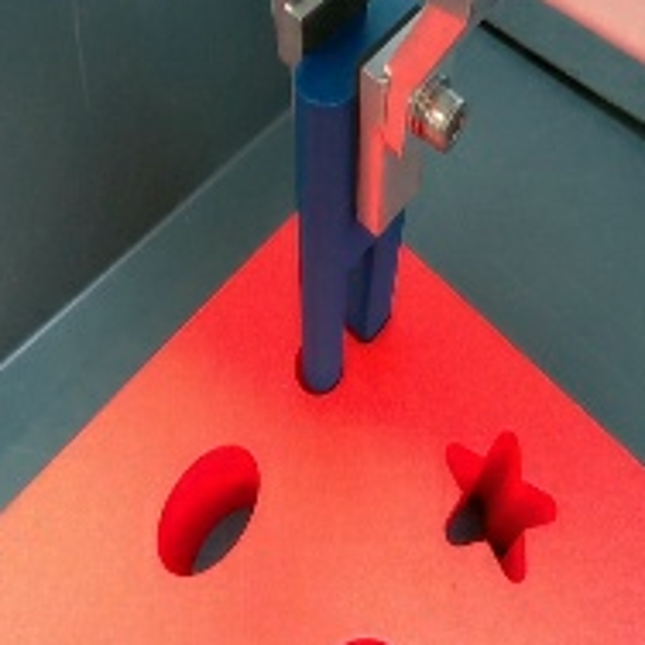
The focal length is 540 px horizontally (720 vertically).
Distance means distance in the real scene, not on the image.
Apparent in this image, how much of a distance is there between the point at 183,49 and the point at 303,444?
17.1 cm

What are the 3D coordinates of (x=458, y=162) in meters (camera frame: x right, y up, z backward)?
(0.079, 0.070, -0.308)

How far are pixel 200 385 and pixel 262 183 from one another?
0.13m

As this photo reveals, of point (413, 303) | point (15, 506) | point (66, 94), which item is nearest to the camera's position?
point (15, 506)

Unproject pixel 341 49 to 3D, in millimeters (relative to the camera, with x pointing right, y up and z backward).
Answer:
(5, 49, -125)

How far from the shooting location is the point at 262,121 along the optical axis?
1.037ft

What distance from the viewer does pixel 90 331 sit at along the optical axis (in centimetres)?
26.3

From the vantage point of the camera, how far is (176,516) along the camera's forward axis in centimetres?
18.8

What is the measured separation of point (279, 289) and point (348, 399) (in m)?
0.04

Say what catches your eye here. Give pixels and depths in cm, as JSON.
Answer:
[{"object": "peg", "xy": [327, 221], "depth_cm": 14.2}]

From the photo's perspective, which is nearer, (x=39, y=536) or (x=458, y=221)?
(x=39, y=536)

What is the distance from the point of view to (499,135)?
31.7 cm

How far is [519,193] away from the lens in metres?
0.30

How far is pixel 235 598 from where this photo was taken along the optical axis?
0.17m

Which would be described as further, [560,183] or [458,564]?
[560,183]

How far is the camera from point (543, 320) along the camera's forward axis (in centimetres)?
26.4

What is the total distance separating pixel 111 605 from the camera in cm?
16.5

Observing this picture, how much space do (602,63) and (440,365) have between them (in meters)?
0.22
